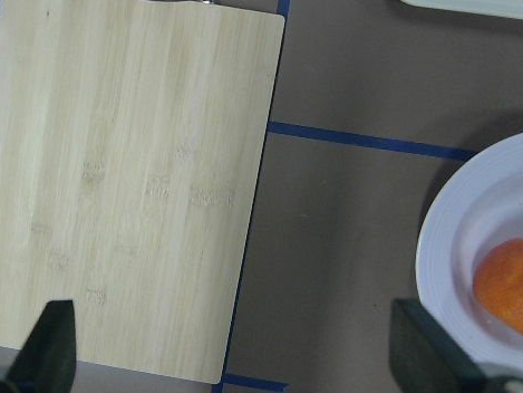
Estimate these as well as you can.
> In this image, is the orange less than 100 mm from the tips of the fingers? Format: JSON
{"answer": false}
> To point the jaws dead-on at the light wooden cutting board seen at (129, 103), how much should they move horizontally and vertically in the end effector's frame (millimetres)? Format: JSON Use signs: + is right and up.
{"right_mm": -65, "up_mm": 45}
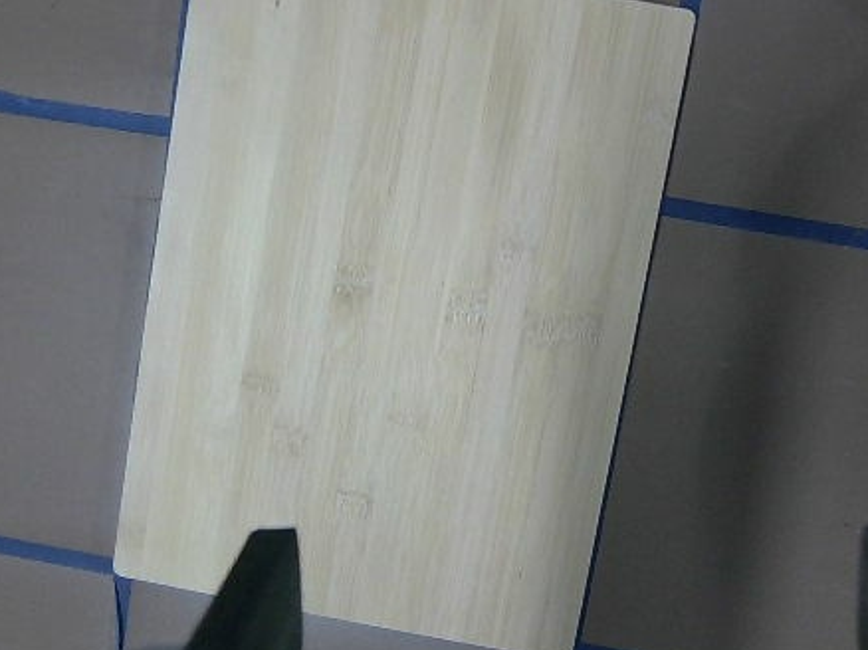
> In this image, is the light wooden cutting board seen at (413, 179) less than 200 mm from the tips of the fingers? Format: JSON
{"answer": false}
